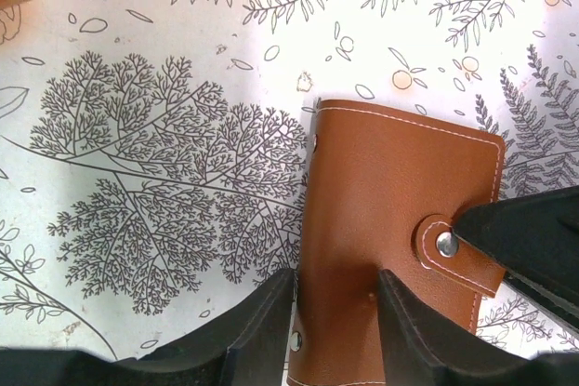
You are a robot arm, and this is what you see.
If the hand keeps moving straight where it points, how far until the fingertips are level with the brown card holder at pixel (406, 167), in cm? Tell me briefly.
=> The brown card holder at pixel (406, 167) is 3.2 centimeters ahead.
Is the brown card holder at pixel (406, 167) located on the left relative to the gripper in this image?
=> No.
